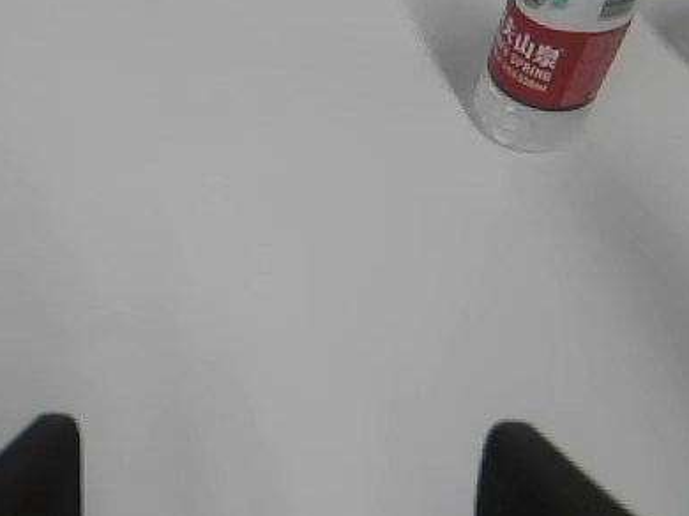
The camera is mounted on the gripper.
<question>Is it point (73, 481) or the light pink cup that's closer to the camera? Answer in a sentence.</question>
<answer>I don't see any light pink cup in this image.</answer>
<question>Point (651, 267) and point (345, 43): distance? [inches] Answer in a sentence.</question>
<answer>Taking depth into account, point (651, 267) and point (345, 43) are 8.6 inches apart.</answer>
<question>Find the bottle and give the pixel.</question>
<answer>(567, 18)</answer>
